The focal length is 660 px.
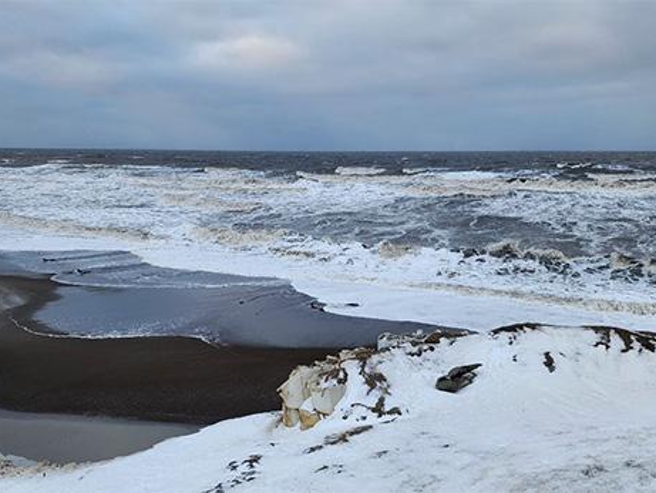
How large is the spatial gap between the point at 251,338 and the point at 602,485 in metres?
6.15

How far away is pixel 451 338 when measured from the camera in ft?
19.4

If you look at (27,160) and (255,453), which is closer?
(255,453)

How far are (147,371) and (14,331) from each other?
2.94 m

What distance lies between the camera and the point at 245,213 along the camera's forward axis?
2386 centimetres

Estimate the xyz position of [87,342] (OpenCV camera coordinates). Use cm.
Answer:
(-329, 132, 897)

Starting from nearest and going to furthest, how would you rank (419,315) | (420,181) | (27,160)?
(419,315) → (420,181) → (27,160)

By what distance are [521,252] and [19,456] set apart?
447 inches

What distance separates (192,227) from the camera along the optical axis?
19.7 metres

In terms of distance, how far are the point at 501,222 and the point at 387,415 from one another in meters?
16.2

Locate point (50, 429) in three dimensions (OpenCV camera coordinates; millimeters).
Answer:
(-2681, 1766, 6318)

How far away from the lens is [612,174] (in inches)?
1594

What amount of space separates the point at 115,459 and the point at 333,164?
204 feet

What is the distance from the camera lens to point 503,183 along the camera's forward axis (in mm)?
34948

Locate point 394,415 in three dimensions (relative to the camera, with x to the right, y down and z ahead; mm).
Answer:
(490, 1238, 4849)

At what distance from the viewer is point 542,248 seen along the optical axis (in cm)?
1540

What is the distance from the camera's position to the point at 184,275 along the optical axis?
13.4m

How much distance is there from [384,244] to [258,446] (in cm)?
1079

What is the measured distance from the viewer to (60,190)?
106ft

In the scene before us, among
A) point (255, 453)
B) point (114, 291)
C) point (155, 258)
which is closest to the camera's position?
point (255, 453)

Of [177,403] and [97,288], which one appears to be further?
[97,288]

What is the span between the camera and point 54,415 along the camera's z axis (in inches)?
262

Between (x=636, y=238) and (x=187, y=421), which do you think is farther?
(x=636, y=238)
